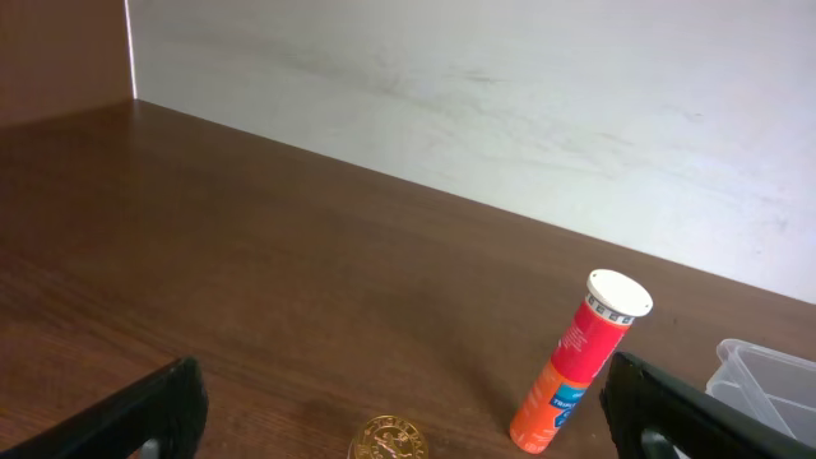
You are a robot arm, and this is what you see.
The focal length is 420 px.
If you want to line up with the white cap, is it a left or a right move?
right
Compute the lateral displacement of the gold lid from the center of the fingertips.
1.2 centimetres to the left
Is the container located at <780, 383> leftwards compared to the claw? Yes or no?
no
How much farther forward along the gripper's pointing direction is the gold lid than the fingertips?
10.6 centimetres
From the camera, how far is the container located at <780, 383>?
27.6 centimetres
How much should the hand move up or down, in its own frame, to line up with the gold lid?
16.2 centimetres down
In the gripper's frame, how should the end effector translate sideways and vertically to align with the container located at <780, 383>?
25.0 centimetres to the right, 14.2 centimetres down
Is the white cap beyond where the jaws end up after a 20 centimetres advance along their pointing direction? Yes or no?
no
